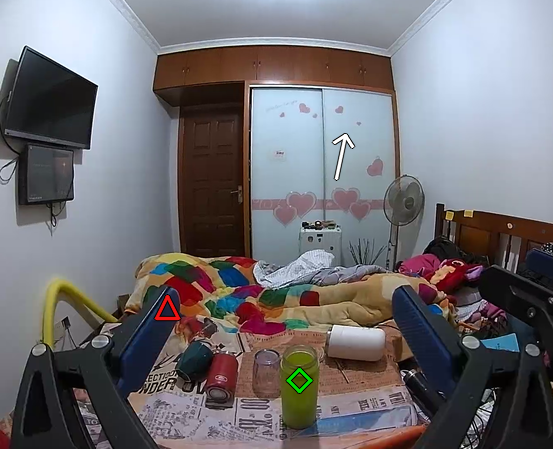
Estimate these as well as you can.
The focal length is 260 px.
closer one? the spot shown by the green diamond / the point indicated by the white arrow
Of the spot shown by the green diamond and the point indicated by the white arrow, the camera is closer to the spot shown by the green diamond.

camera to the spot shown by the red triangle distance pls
The distance between the camera and the spot shown by the red triangle comes out to 11 cm.

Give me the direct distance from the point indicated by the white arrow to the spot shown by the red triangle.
The real-world distance between the point indicated by the white arrow and the spot shown by the red triangle is approximately 253 cm.

